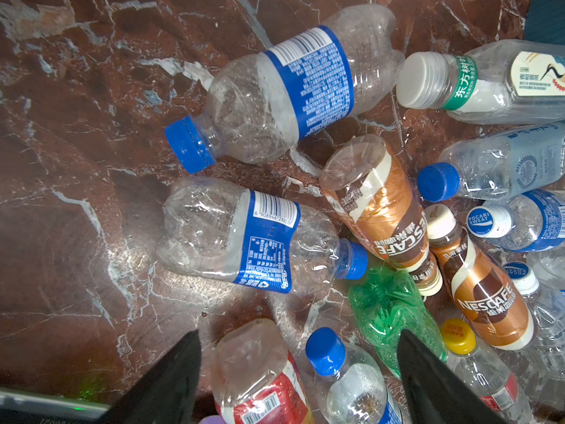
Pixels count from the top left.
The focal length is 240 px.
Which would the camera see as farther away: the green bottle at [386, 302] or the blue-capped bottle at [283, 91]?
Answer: the green bottle
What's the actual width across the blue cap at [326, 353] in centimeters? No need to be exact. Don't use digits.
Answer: three centimetres
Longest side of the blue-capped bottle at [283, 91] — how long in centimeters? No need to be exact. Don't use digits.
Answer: fourteen centimetres
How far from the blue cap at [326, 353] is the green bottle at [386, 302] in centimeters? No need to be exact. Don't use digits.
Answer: six centimetres
